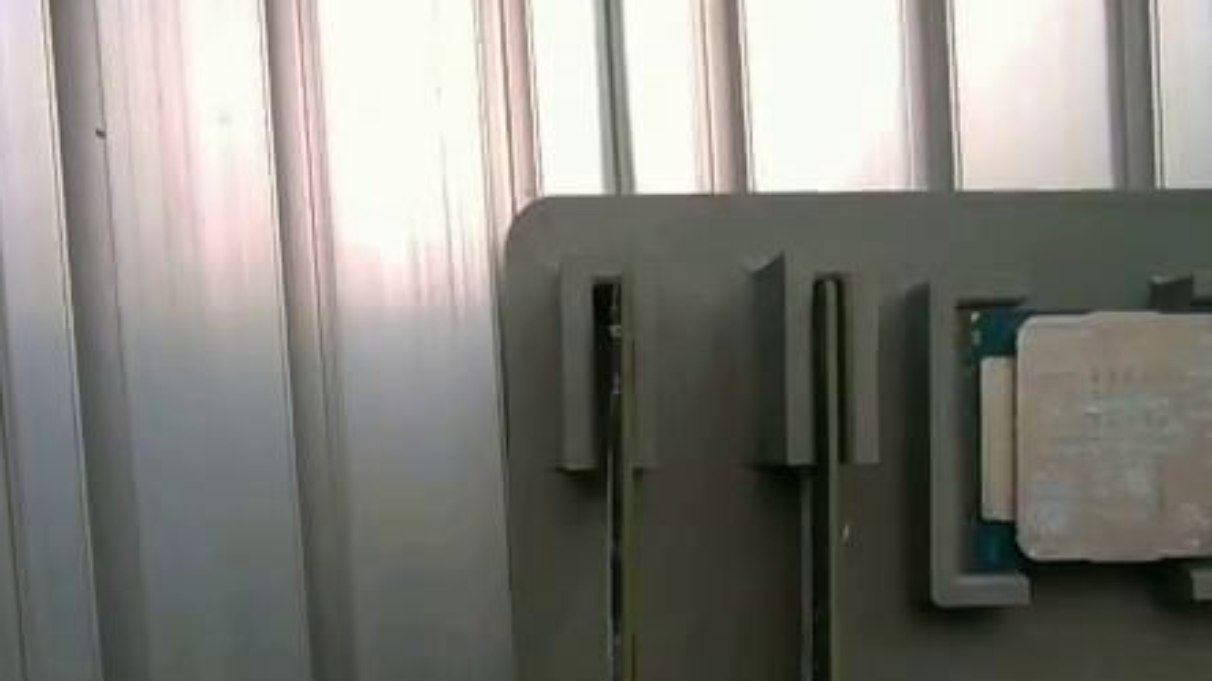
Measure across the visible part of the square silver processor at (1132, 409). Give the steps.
True size ≈ 4.3 cm
Opposite edges: (1132, 313), (1132, 562)
Size in the image = 562 − 313 = 249 px
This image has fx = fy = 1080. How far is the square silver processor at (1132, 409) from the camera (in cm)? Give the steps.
Depth = focal length × true size ÷ size in the image = 1080 × 4.3 ÷ 249 = 18.7 cm
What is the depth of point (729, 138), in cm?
20.4
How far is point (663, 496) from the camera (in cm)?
19.8
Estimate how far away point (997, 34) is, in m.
0.204
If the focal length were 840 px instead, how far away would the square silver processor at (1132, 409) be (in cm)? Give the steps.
Depth = focal length × true size ÷ size in the image = 840 × 4.3 ÷ 249 = 14.5 cm
